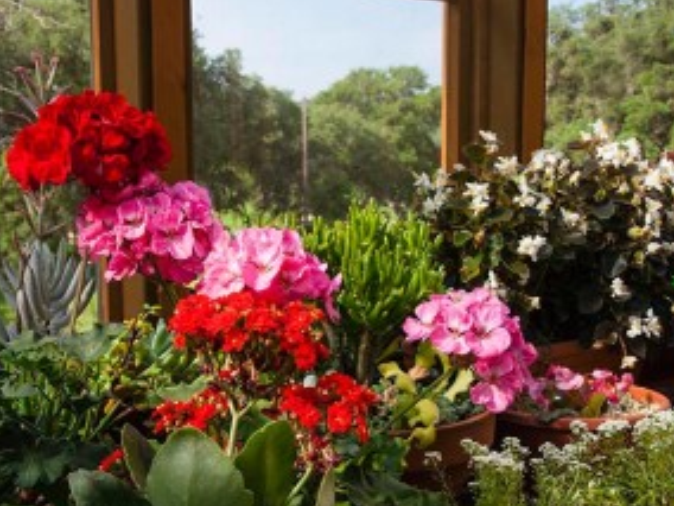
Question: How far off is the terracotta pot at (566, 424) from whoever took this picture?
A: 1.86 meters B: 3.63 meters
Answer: A

